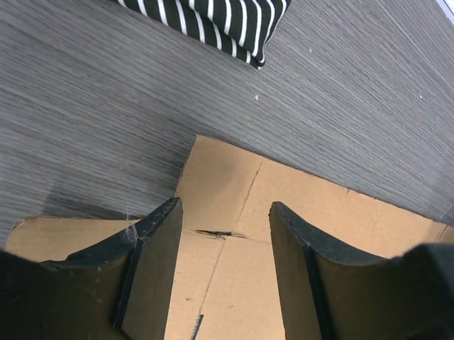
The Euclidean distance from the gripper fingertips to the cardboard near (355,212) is 15 cm.
